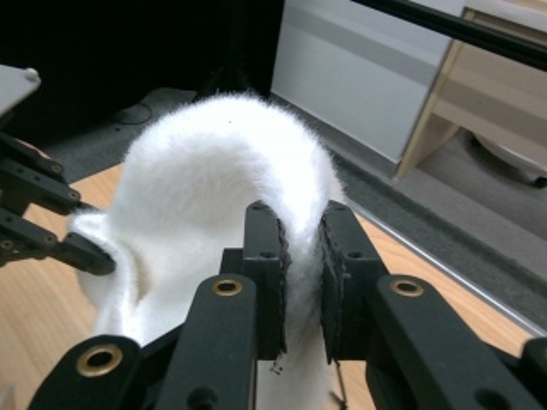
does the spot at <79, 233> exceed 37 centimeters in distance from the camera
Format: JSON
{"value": false}

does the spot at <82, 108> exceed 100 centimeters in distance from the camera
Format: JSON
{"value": true}

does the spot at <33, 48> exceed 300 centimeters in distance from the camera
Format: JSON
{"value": false}

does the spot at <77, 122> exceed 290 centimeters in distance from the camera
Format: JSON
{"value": false}

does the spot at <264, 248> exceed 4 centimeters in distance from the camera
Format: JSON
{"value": true}

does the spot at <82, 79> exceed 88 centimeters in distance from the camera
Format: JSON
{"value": true}

